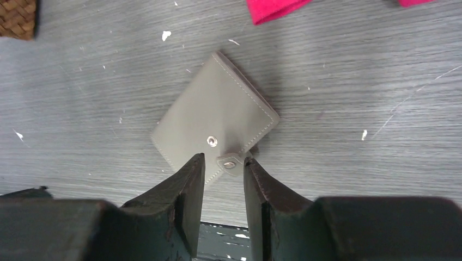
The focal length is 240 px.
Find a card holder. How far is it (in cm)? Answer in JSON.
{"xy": [220, 117], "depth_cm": 18.7}
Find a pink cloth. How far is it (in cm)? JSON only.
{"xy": [273, 11], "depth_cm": 15.7}
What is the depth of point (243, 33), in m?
0.19
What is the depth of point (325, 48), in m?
0.17
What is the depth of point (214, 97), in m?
0.19
